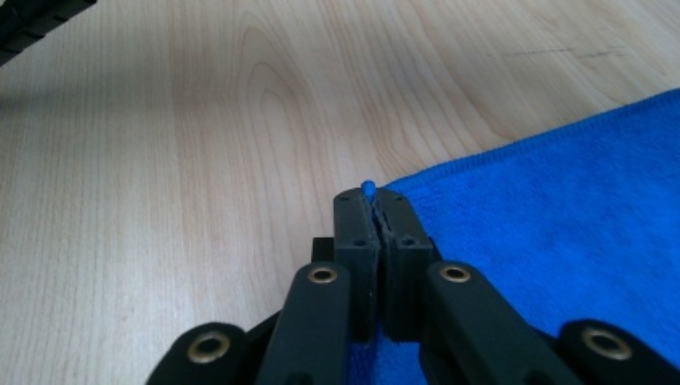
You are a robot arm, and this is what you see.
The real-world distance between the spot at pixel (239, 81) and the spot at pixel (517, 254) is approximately 6.3 inches.
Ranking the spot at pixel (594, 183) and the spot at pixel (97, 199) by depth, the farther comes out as the spot at pixel (594, 183).
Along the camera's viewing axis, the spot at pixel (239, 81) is 7.2 inches out.
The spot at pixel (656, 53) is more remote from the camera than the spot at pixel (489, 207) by 3.8 inches.
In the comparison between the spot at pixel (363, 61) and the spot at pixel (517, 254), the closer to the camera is the spot at pixel (517, 254).
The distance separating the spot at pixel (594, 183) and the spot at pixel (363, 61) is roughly 5.6 inches.
